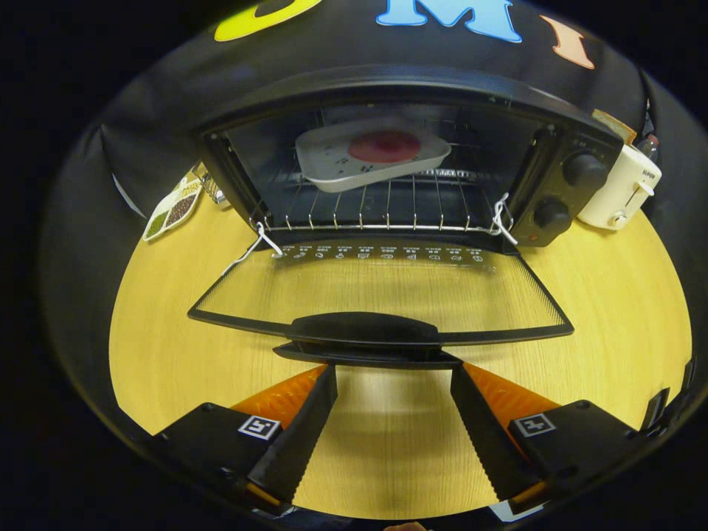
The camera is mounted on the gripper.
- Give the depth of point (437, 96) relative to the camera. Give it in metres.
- approx. 0.104 metres
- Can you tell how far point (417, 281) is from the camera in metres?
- approx. 0.237 metres
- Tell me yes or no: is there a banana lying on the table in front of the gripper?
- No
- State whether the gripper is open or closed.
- Open
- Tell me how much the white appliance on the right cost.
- Can't tell from the photo
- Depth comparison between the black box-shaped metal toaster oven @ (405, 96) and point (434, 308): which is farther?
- point (434, 308)
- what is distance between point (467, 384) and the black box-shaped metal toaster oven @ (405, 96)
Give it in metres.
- approx. 0.197 metres
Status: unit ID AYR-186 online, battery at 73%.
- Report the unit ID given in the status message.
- The unit ID is AYR-186.
